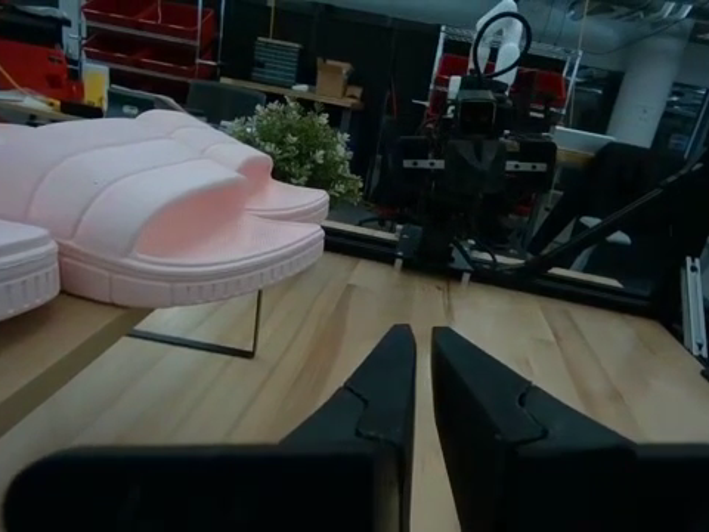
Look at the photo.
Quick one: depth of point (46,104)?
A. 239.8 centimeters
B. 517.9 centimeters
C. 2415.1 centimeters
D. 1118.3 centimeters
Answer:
A. 239.8 centimeters
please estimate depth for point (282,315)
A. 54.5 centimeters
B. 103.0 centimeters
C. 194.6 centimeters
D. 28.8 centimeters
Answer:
A. 54.5 centimeters
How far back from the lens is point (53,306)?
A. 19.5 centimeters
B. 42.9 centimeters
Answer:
A. 19.5 centimeters
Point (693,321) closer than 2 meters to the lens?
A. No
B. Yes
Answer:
B. Yes
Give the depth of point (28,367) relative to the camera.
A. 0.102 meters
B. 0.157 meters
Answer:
B. 0.157 meters
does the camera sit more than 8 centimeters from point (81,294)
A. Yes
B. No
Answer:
A. Yes
